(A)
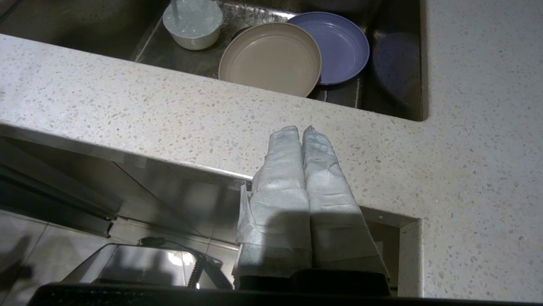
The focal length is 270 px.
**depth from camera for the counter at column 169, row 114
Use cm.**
25.6 centimetres.

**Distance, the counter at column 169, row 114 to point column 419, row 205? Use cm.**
23.7 centimetres.

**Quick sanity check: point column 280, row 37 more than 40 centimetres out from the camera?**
Yes.

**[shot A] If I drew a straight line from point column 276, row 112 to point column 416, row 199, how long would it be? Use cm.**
14.5 centimetres.

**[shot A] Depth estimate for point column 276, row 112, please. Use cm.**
26.0 centimetres.

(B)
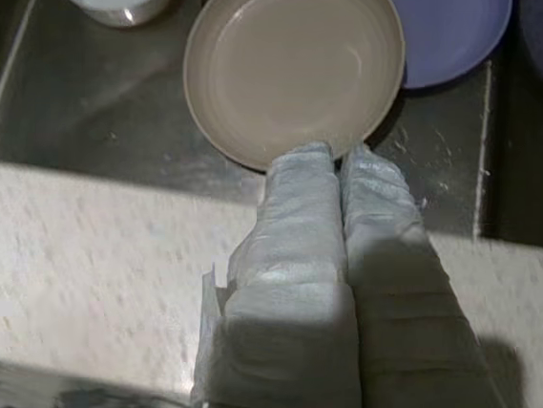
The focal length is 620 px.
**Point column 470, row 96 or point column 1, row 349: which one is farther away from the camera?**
Point column 470, row 96.

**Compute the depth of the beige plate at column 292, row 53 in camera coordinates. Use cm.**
53.3 centimetres.

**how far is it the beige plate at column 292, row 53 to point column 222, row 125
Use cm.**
8.7 centimetres.

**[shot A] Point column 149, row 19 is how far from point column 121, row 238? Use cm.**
72.9 centimetres.

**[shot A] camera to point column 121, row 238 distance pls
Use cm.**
93.9 centimetres.

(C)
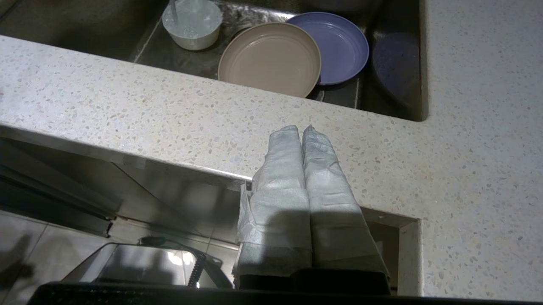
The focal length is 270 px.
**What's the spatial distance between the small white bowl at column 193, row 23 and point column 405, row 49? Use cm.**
41.0 centimetres.

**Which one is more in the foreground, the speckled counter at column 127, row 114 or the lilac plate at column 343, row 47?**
The speckled counter.

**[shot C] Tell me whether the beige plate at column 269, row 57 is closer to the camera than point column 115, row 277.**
Yes.

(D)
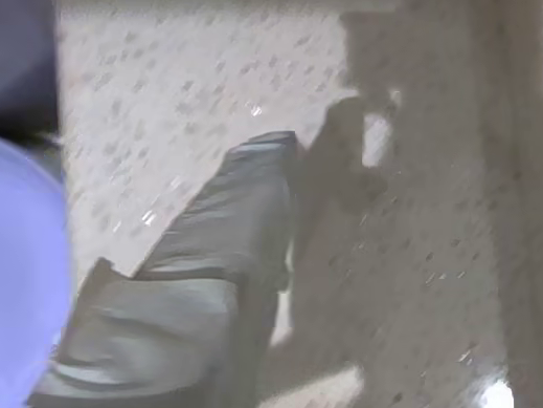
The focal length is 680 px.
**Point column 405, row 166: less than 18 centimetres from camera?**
No.

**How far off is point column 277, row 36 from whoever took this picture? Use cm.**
23.8 centimetres.

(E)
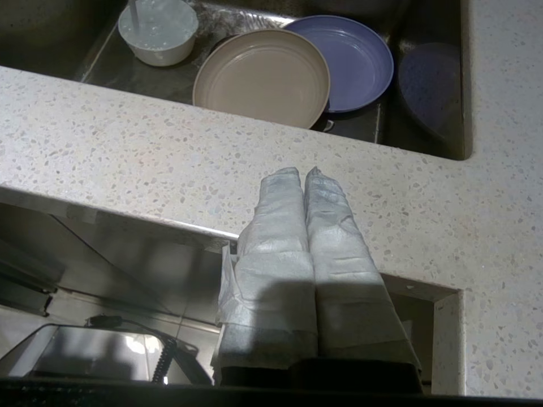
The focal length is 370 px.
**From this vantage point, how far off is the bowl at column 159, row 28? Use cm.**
55.0 centimetres.

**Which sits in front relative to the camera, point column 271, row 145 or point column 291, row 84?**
Point column 271, row 145.

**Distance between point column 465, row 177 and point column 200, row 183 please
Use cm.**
18.7 centimetres.

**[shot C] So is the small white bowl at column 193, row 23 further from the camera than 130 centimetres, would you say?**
No.

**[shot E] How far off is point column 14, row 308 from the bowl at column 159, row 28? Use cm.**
72.0 centimetres.

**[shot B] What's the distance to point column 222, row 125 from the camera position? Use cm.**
53.1 centimetres.

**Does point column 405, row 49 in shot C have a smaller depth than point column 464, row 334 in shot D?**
No.

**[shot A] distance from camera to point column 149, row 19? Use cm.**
56.5 centimetres.

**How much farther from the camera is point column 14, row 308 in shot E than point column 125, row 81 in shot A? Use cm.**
55.9 centimetres.

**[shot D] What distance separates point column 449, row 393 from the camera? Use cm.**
22.1 centimetres.

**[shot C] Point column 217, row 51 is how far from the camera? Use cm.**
56.7 centimetres.

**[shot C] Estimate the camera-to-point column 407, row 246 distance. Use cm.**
23.3 centimetres.

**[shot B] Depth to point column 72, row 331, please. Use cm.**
29.4 centimetres.

